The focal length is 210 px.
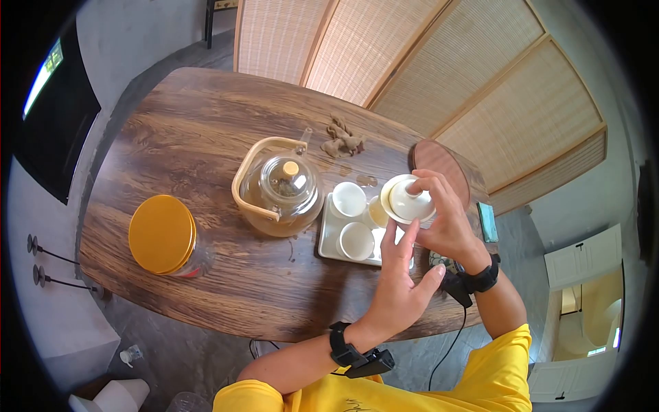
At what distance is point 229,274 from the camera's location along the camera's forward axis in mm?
310

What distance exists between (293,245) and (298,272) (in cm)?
4.9

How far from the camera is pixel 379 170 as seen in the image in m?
0.497

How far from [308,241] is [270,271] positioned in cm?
8.7

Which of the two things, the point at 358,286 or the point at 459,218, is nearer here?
the point at 459,218

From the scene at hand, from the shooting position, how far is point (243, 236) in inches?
13.37

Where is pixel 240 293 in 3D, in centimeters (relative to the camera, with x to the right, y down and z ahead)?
(-15.0, 13.1, 30.9)

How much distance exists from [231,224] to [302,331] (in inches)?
8.72

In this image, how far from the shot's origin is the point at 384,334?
0.219 m

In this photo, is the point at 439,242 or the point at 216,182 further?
the point at 216,182

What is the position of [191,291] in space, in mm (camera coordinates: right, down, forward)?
(-232, 128, 277)

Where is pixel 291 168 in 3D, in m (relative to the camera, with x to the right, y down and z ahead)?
(-0.052, -0.059, 0.266)

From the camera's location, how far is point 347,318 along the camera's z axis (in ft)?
1.169

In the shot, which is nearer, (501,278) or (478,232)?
(501,278)

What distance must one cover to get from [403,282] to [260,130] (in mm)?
402

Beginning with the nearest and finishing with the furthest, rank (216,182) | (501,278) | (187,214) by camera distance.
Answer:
(187,214) → (501,278) → (216,182)

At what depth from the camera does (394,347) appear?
1096mm

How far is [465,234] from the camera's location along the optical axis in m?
0.256

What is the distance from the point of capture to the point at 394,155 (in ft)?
1.760

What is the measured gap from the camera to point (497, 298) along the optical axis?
0.234 metres

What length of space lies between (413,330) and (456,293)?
173mm

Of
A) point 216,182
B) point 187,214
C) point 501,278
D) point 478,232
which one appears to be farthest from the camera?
point 478,232

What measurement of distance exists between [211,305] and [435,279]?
0.337 m
